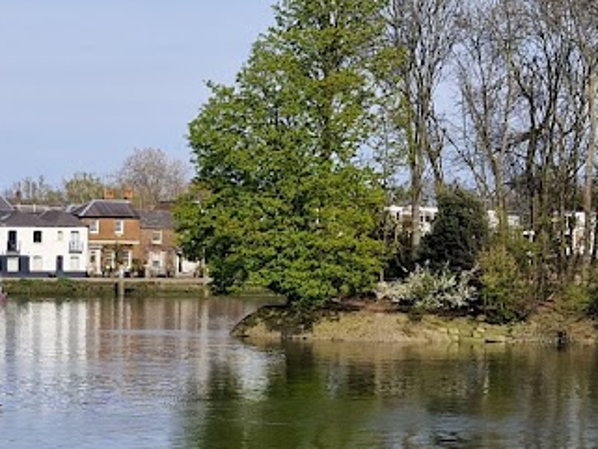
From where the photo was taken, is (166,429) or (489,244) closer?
(166,429)

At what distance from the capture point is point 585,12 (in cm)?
6918

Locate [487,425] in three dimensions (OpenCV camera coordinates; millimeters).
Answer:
(3881, 4198, 36174)

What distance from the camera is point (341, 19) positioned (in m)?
68.7

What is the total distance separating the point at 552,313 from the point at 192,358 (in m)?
17.9

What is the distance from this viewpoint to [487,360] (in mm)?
57145

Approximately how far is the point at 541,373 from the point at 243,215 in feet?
62.0

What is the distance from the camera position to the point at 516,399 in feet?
140

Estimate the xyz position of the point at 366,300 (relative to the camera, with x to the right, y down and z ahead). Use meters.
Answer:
(2.75, 3.19, 71.84)

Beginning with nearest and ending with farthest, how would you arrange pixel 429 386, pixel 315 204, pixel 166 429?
pixel 166 429
pixel 429 386
pixel 315 204

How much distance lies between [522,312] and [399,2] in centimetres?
1450

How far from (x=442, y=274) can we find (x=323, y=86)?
916 cm

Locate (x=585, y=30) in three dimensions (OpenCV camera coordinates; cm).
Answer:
(1112, -756, 6966)

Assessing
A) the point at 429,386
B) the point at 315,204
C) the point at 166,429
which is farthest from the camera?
the point at 315,204

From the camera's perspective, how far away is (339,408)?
3917cm

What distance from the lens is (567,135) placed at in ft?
239

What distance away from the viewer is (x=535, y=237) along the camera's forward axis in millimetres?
72064

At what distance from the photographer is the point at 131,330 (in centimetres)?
7805

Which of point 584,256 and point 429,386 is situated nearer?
point 429,386

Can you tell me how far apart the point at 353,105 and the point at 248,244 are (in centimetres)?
675

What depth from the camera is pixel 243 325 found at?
7195cm

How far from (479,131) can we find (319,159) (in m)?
8.85
